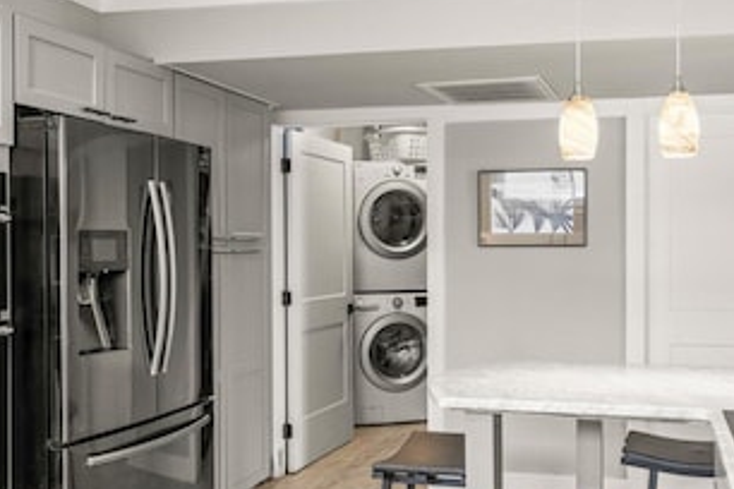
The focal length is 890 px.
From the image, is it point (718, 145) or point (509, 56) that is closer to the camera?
point (509, 56)

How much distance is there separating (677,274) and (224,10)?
2526mm

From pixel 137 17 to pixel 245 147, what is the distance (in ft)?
3.05

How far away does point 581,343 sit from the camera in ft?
14.9

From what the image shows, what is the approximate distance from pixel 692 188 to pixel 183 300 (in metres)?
2.58

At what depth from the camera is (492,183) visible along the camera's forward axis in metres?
4.68

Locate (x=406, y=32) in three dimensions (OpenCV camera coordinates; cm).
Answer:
(16, -82, 346)

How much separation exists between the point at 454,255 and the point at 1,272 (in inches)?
97.6

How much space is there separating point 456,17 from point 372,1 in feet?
1.13

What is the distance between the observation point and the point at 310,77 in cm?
408

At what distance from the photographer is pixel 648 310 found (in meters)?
4.44

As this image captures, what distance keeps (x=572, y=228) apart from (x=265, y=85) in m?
1.71

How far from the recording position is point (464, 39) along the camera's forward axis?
11.1 feet

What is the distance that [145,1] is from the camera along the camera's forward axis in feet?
12.5

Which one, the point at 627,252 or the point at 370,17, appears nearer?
the point at 370,17

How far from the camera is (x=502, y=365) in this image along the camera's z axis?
3068mm

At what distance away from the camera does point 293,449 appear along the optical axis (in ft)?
17.0

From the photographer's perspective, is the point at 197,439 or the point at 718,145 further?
the point at 718,145

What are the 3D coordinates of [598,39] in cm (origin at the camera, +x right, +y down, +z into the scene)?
(86, -76, 321)

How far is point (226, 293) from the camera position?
4350 millimetres

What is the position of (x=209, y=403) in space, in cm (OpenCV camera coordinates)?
(-61, 63, 355)
